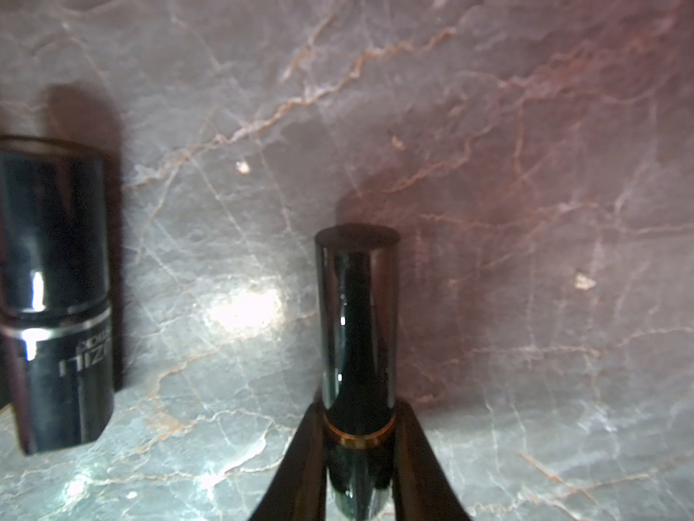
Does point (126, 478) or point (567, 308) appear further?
point (126, 478)

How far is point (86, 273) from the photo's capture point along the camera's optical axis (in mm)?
73

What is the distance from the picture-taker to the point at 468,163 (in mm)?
70

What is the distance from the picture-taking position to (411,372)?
3.60 inches

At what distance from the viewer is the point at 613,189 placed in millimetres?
71

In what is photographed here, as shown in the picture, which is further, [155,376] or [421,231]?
[155,376]

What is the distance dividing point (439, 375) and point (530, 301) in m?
0.034

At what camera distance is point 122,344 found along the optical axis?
0.093m

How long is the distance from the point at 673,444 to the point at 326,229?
5.35 inches

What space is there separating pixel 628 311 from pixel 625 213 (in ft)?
0.092

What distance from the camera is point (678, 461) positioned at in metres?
0.099

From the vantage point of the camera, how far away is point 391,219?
0.249ft

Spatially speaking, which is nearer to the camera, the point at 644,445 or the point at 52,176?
the point at 52,176

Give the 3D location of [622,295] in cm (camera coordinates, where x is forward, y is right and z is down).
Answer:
(8.0, 7.8, 0.9)

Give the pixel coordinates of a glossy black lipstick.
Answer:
(358, 324)

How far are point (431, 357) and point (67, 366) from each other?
0.320ft

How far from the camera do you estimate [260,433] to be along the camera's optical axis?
10.3 cm

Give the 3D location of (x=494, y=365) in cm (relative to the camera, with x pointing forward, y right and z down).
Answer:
(8.9, 4.6, 3.0)
